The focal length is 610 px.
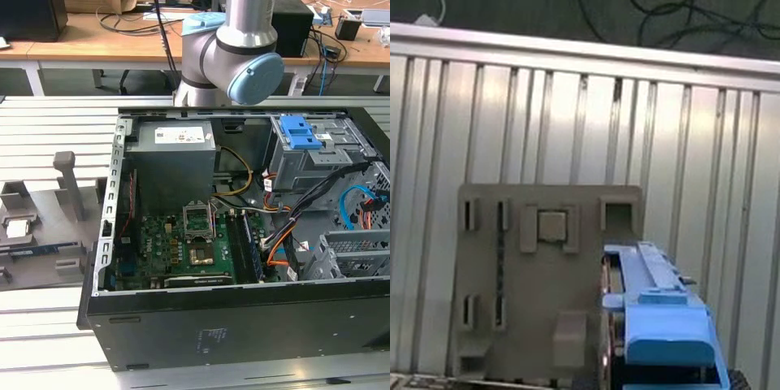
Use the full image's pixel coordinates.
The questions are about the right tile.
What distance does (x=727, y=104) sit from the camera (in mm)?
690

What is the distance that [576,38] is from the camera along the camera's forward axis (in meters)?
1.535

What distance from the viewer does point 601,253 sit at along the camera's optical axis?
692 mm

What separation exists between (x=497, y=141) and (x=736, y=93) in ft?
0.916

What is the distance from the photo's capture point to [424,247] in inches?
27.63

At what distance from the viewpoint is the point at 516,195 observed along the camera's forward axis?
2.252ft

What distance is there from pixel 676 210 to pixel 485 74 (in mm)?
269

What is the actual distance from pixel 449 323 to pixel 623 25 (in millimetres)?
1040

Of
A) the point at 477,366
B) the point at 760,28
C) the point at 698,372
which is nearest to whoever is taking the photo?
the point at 698,372

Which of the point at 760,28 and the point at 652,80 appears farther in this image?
the point at 760,28

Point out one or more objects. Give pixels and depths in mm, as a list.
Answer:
- disk (667,364): 121 mm
- grey tray (534,266): 690 mm

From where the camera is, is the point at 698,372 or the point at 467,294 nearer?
the point at 698,372

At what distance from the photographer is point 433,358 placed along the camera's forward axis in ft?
2.309

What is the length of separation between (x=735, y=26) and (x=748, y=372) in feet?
3.474

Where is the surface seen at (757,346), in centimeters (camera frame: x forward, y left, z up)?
(69.4, -19.8, -17.3)

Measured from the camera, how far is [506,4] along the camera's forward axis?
1.539 metres

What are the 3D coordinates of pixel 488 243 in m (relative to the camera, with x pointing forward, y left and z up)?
(0.691, 0.107, -0.054)

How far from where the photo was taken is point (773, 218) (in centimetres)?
69.1
